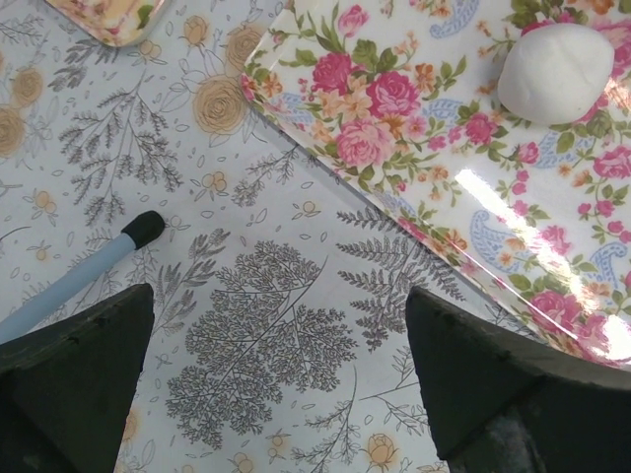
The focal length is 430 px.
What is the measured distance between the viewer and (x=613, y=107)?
0.804ft

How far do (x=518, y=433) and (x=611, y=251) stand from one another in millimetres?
212

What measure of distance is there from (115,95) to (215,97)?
7.8cm

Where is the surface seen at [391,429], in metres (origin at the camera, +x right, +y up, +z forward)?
(0.048, -0.121, 0.269)

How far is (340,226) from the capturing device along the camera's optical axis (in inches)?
10.71

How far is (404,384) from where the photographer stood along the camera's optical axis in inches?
10.51

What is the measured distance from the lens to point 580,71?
215 mm

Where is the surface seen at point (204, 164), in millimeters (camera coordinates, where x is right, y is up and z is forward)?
(-76, 50, 286)

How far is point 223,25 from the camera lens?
0.928ft

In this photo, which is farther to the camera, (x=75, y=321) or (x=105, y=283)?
(x=105, y=283)

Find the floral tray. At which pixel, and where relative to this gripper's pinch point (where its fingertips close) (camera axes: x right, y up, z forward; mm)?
(552,246), offset (149, 14, 103)

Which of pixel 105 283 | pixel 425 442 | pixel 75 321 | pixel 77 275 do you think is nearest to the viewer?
pixel 75 321

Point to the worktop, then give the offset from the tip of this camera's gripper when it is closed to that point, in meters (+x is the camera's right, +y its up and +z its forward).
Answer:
(10, 149), offset (-0.224, 0.089, 0.162)

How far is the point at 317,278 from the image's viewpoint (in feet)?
0.901

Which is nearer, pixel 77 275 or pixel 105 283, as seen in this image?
pixel 77 275

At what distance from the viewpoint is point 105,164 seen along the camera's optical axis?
0.976 ft

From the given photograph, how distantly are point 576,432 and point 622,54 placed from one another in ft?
0.837

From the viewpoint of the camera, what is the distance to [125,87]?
0.294 m

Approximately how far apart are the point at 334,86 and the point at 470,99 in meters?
0.081
